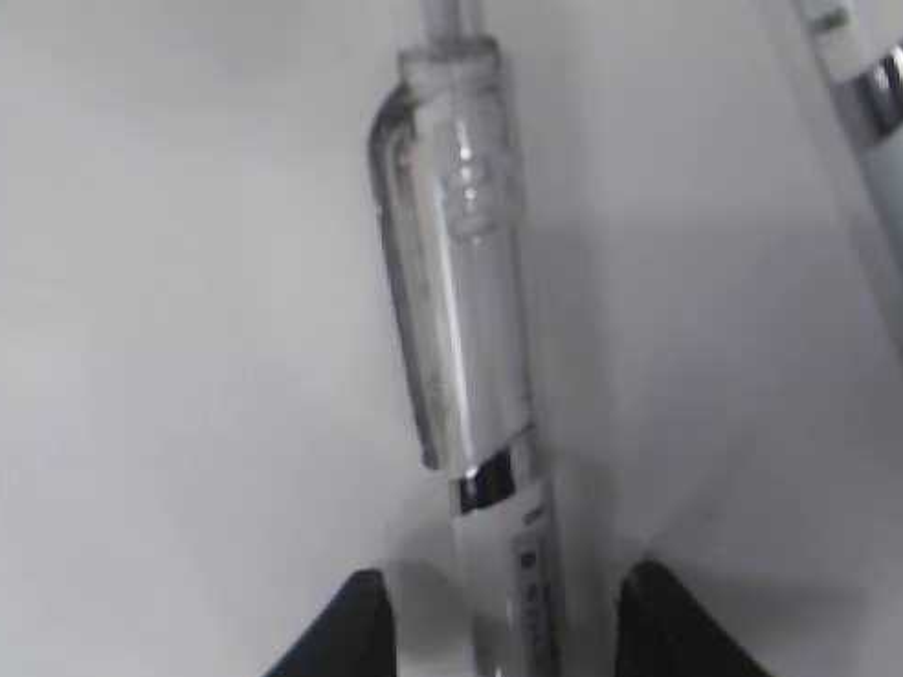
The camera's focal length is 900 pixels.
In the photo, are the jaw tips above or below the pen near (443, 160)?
below
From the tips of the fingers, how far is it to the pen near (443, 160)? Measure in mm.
about 57 mm
